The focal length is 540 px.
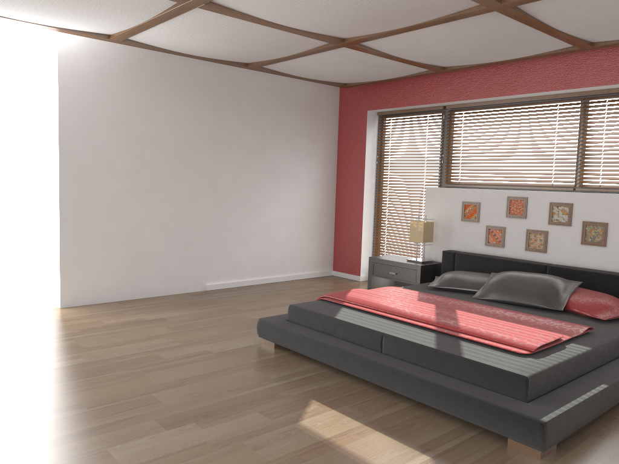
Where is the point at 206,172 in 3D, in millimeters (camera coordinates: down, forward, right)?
(-634, 5709, -1098)

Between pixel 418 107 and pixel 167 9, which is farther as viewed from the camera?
pixel 418 107

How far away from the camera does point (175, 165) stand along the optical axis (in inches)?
215

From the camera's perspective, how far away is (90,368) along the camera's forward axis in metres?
3.36

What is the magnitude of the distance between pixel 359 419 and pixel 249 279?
3.59 metres

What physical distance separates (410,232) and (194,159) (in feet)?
7.81

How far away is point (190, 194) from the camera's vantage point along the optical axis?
5.61 meters

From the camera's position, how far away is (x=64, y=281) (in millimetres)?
4859

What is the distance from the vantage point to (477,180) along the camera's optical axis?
18.4 ft

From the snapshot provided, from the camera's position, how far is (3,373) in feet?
10.6

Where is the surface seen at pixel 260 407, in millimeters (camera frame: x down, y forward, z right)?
(941, 2873, -264)

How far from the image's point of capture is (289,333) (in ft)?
12.2

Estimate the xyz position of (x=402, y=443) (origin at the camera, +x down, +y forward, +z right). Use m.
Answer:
(1.00, 2.53, 0.44)

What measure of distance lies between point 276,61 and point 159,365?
10.2ft

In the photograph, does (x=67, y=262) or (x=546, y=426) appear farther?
(x=67, y=262)

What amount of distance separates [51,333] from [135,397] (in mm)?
1533

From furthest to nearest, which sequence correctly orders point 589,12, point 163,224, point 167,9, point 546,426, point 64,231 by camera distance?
point 163,224 > point 64,231 > point 167,9 > point 589,12 > point 546,426

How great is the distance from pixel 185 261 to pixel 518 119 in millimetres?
3659

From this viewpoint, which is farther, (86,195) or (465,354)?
(86,195)

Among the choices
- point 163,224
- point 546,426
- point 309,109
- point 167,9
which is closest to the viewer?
point 546,426

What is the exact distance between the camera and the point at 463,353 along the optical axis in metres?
2.92

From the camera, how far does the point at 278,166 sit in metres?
6.34

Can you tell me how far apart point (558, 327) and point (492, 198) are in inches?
79.0
